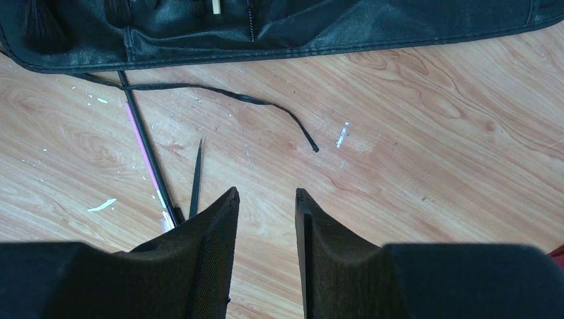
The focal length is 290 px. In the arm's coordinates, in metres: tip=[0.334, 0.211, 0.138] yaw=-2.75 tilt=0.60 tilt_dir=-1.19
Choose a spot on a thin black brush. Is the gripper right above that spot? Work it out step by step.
Thin black brush: pixel (120, 21)
Where the gripper would land: (272, 143)
Offset right in the image ≈ -0.124 m
Offset up in the image ≈ 0.105 m
Image right, in the arm's axes = (cos(yaw), sin(yaw)) = (cos(-2.75), sin(-2.75)) = (-0.924, -0.382)
Image up, in the arm's axes = (-sin(yaw), cos(yaw)) = (0.382, -0.924)
Move = offset right × image right + offset up × image up = -0.124 × (-0.924, -0.382) + 0.105 × (0.382, -0.924) = (0.155, -0.050) m
New position = tip + move = (0.334, 0.211) + (0.155, -0.050) = (0.489, 0.161) m
Length of the move = √(0.155² + (-0.050)²) = 0.163 m
Lined up (within 0.02 m)? 0.163 ≥ 0.02, so no
